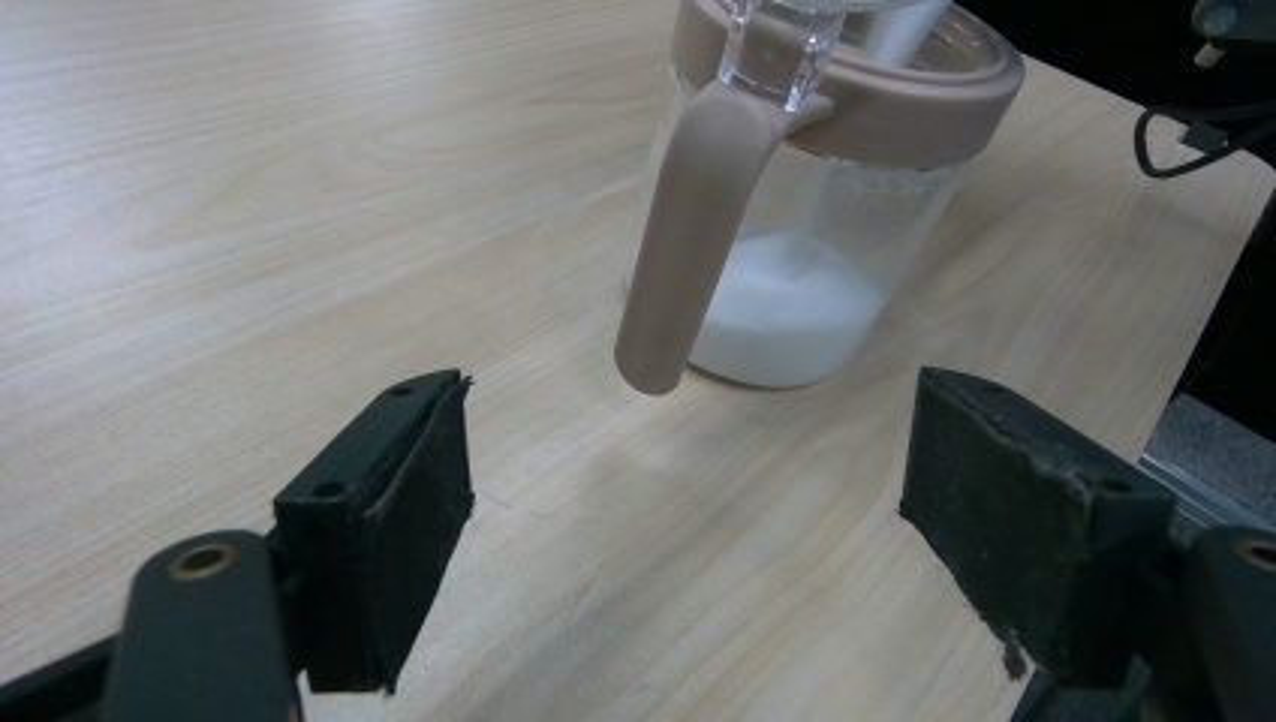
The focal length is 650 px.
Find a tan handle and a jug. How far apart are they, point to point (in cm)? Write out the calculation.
Tan handle: at (732, 127), depth ≈ 11.4 cm
Jug: at (832, 118), depth ≈ 12.7 cm
Difference in the image plane ≈ 2.2 cm
Depth difference = 12.7 − 11.4 = 1.3 cm
Total distance = √(difference in the image plane² + depth difference²) = √(2.2² + 1.3²) = 2.6 cm
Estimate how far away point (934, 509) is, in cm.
8.8
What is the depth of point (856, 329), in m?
0.184
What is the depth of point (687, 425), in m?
0.179
